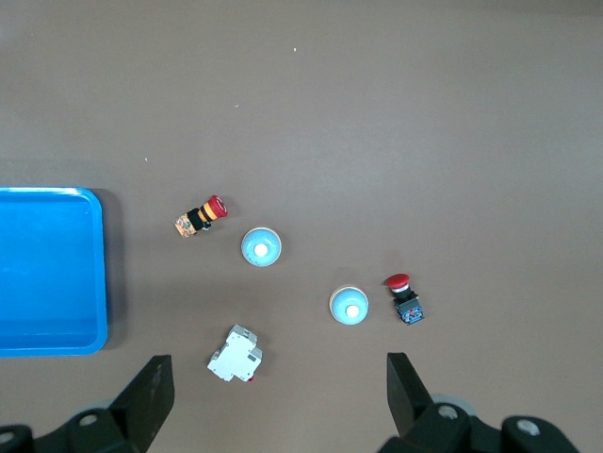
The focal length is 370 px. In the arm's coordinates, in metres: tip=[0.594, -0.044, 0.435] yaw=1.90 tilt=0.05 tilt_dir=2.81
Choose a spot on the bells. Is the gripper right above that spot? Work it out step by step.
Bells: at (262, 248)
Going straight down, the gripper lands at: (286, 244)
Offset right in the picture ≈ -0.036 m
Offset up in the picture ≈ -0.001 m
Picture right, in the arm's axes = (cos(yaw), sin(yaw)) = (cos(1.90), sin(1.90)) = (-0.323, 0.946)
Picture up, in the arm's axes = (-sin(yaw), cos(yaw)) = (-0.946, -0.323)
Move = offset right × picture right + offset up × picture up = -0.036 × (-0.323, 0.946) + (-0.001) × (-0.946, -0.323) = (0.013, -0.034) m
New position = tip + move = (0.594, -0.044) + (0.013, -0.034) = (0.607, -0.078) m
Length of the move = √(0.013² + (-0.034)²) = 0.036 m
Lined up (within 0.02 m)? 0.036 ≥ 0.02, so no
